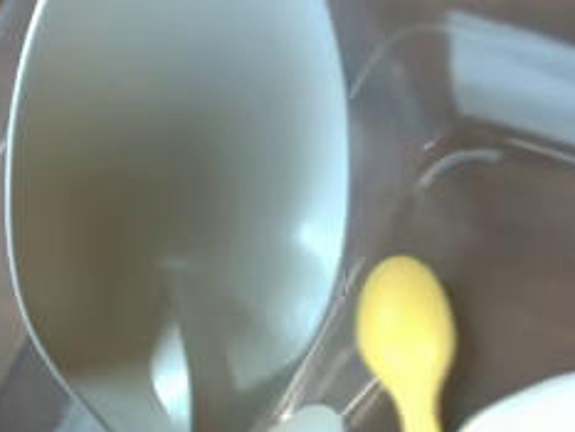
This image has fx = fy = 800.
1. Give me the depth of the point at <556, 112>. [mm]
approximately 280 millimetres
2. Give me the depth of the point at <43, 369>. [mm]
approximately 359 millimetres
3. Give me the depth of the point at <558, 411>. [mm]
approximately 263 millimetres
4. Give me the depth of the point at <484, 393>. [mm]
approximately 286 millimetres
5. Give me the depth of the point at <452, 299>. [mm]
approximately 302 millimetres
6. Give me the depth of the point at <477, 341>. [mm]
approximately 293 millimetres
